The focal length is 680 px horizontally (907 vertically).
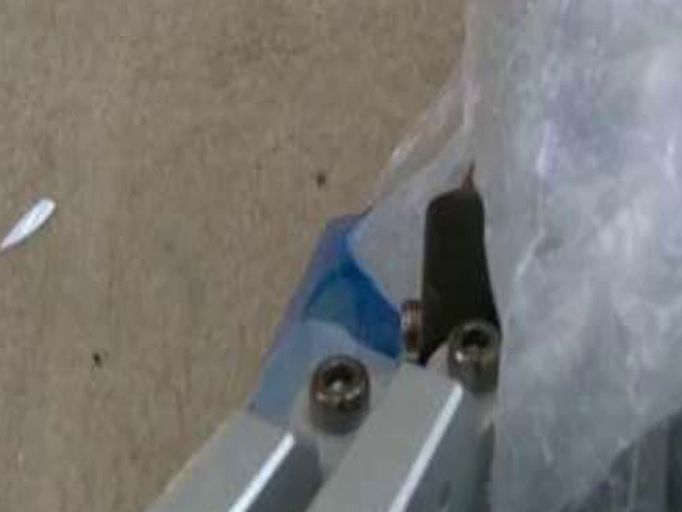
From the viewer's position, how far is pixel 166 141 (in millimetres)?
392

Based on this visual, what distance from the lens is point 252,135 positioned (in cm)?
39.2

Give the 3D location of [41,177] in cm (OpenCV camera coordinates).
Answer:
(-15.7, -3.2, 38.9)

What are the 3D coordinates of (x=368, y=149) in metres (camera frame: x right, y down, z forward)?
(0.017, -0.046, 0.388)

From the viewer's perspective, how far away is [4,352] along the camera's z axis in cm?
37.5

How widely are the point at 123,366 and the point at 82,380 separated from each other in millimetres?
20

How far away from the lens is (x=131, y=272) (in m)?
0.38

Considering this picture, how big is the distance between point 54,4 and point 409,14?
8.05 inches

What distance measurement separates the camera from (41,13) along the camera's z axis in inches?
16.26

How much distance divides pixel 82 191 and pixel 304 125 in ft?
0.39

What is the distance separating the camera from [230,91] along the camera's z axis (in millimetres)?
397

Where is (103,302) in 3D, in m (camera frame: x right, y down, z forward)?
(-0.119, 0.017, 0.376)

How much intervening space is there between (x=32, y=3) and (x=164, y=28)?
3.00 inches

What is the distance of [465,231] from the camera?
0.373 feet

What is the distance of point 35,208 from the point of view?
386mm

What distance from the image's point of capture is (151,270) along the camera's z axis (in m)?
0.38

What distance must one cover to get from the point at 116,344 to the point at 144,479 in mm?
53
